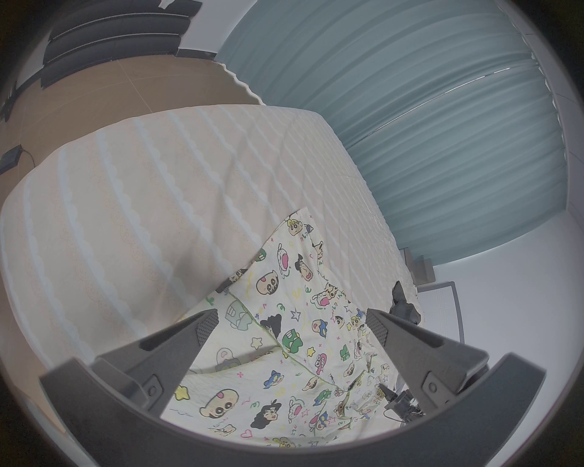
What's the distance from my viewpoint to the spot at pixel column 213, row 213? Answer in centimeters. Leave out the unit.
24.4
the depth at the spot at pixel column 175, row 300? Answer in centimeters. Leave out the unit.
16.4
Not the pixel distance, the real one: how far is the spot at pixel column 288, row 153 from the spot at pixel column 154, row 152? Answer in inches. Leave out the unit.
14.5
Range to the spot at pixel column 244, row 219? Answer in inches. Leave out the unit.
11.1
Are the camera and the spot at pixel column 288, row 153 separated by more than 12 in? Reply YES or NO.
YES
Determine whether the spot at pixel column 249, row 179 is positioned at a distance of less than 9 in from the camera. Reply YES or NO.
NO
